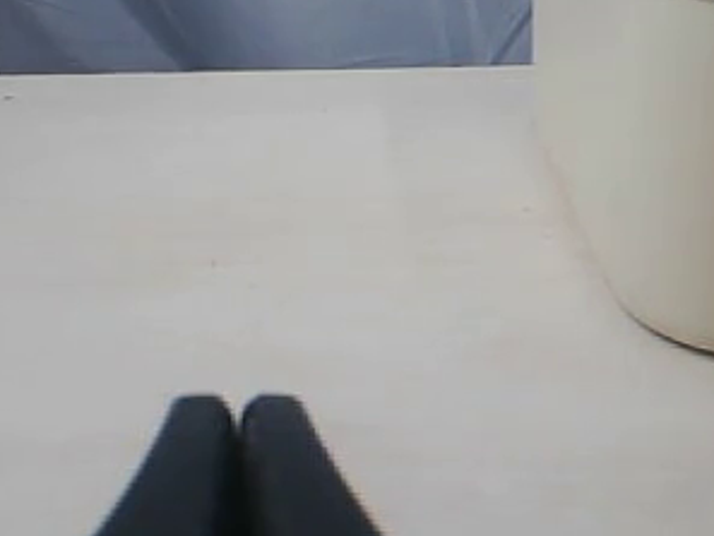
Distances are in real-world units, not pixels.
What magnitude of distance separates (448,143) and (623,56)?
7.29 inches

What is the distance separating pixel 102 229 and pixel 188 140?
0.10 meters

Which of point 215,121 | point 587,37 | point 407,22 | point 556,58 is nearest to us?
point 587,37

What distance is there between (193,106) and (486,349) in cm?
25.9

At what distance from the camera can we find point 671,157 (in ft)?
1.37

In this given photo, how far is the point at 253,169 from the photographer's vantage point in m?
0.58

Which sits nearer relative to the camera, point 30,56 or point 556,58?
point 556,58

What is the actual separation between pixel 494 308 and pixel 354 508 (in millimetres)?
389

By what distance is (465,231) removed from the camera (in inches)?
20.89

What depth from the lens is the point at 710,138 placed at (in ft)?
1.32

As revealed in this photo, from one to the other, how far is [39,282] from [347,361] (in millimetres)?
141

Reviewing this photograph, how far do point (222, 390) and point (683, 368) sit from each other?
0.17 meters

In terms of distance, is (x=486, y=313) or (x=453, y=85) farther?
(x=453, y=85)

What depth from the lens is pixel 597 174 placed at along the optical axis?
18.61 inches

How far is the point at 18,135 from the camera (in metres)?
0.62

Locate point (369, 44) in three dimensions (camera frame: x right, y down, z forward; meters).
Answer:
(0.009, -0.162, 0.851)

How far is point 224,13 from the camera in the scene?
0.87m

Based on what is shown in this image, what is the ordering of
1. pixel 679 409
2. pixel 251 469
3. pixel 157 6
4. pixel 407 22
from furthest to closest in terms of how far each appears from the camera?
pixel 157 6, pixel 407 22, pixel 679 409, pixel 251 469

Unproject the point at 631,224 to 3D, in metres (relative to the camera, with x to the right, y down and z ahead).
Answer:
(0.100, -0.017, 0.451)

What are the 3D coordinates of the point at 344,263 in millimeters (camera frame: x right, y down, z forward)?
(-5, -2, 510)

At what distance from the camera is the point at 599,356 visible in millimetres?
457

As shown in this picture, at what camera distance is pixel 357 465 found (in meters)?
0.41

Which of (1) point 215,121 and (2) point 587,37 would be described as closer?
(2) point 587,37
